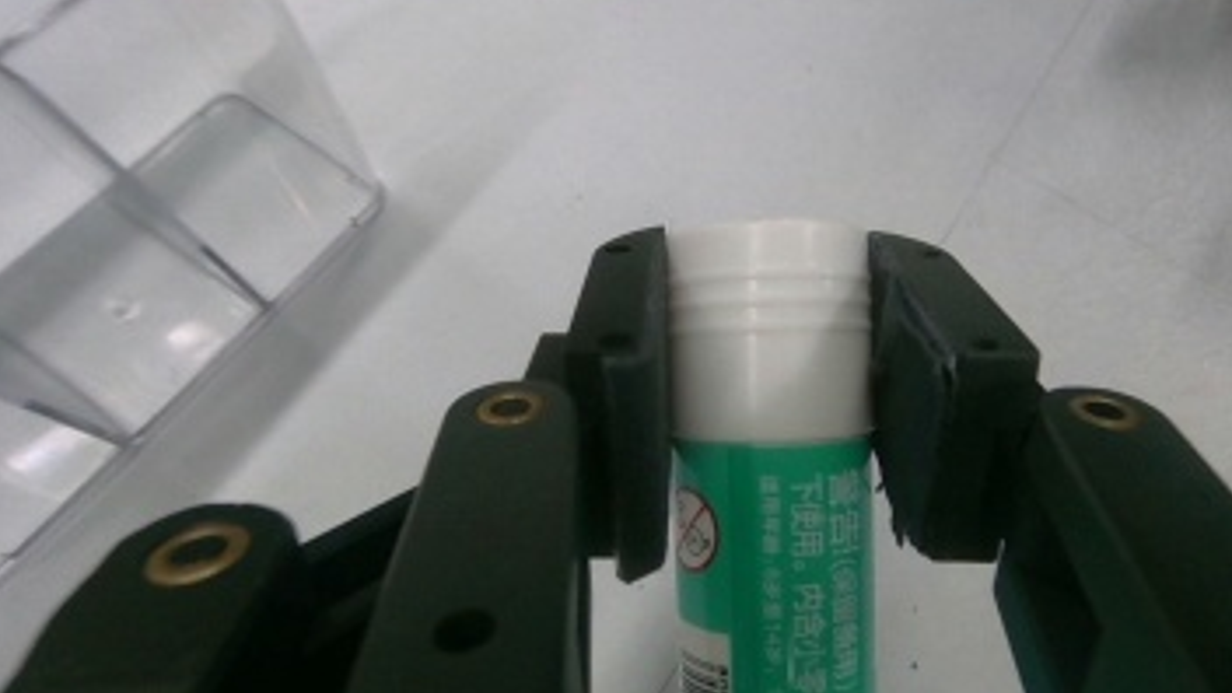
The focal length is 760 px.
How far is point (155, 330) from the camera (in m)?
0.176
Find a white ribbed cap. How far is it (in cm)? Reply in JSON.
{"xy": [768, 285], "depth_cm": 8.6}
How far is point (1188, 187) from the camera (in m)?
0.225
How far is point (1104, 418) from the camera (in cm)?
7.8
